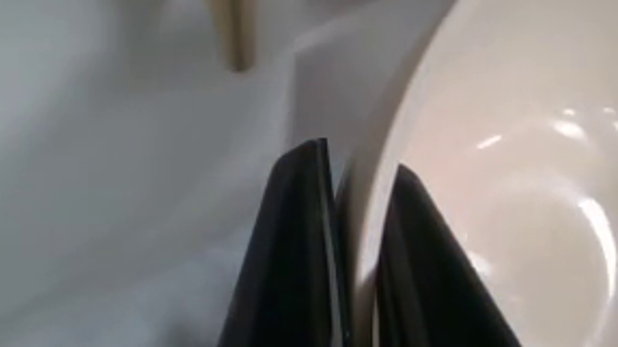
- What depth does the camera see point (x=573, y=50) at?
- 15.3 centimeters
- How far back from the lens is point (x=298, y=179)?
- 10.0 centimeters
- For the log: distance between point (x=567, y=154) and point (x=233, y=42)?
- 9.0 centimeters
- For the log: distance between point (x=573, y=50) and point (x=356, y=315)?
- 9.4 centimeters
